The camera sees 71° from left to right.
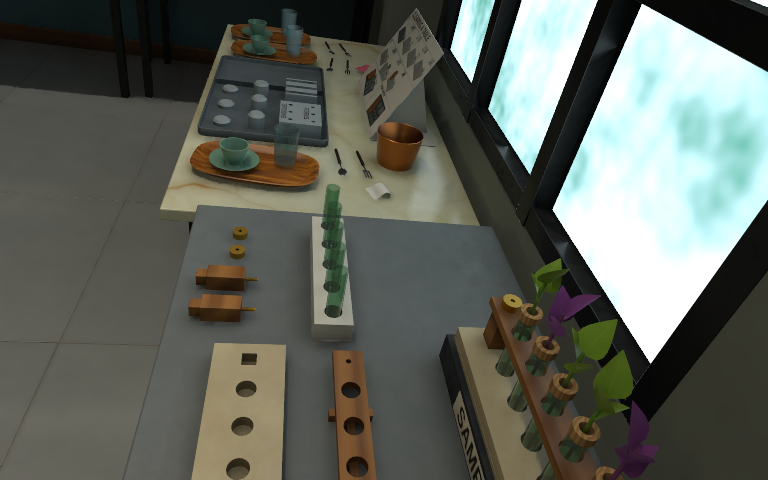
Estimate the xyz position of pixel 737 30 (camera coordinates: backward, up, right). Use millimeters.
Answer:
(-613, 239, 403)

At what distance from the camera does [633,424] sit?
469 mm

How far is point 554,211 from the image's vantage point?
108.1 centimetres

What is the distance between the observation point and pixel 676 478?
2.141 feet

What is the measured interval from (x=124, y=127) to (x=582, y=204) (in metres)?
2.567

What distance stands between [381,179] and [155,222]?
1.314 meters

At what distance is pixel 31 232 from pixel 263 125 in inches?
49.39

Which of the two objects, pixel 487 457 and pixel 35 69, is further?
pixel 35 69

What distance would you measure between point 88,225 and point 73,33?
78.49 inches

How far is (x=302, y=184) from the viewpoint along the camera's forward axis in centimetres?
122.1

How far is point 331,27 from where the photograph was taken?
3636 millimetres

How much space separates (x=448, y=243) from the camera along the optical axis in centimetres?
110.0

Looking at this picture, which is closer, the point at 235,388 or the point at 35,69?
the point at 235,388

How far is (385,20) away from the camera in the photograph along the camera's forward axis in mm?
2852

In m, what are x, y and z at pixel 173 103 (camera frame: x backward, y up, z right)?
(-3.130, 0.795, -1.226)

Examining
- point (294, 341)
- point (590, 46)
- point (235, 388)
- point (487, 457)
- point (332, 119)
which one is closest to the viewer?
point (487, 457)

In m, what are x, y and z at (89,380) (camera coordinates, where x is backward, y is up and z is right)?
(-1.608, -0.420, -0.881)

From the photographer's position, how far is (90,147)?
2609 mm

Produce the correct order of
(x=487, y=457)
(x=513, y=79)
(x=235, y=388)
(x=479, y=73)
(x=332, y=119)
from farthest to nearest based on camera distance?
(x=332, y=119), (x=479, y=73), (x=513, y=79), (x=235, y=388), (x=487, y=457)

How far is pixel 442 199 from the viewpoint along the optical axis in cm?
131.3

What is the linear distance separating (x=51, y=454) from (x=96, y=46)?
2968mm

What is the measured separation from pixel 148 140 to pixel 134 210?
2.048 ft

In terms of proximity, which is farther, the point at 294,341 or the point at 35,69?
the point at 35,69
